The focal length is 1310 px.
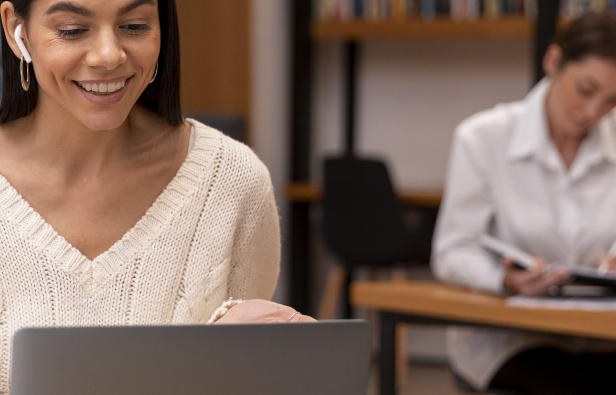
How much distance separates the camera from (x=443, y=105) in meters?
6.15

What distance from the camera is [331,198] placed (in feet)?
17.5

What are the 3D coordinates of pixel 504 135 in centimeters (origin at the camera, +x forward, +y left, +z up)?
(310, -46, 15)

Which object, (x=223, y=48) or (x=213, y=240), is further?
(x=223, y=48)

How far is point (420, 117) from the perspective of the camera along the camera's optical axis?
244 inches

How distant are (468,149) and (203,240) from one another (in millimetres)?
1443

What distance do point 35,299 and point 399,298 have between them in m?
1.24

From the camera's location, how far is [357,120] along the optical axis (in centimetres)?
634

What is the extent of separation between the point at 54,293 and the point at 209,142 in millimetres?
326

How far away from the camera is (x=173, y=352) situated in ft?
3.50

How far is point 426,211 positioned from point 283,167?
99 cm

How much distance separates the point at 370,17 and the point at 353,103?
54 cm

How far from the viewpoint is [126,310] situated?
5.41 feet

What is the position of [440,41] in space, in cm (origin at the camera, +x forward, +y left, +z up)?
(614, -61, 73)

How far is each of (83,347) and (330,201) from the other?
14.1 ft

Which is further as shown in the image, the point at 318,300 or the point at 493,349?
the point at 318,300

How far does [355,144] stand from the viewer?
6.34 meters

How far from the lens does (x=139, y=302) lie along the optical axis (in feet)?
5.45

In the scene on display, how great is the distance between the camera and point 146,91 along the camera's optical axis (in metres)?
1.78

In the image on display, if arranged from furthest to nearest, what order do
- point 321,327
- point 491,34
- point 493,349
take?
1. point 491,34
2. point 493,349
3. point 321,327

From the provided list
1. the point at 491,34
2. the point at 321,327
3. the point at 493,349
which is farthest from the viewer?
the point at 491,34

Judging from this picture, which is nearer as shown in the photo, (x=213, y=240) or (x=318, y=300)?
(x=213, y=240)

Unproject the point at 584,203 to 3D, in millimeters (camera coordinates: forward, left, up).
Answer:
(3109, -645, -13)
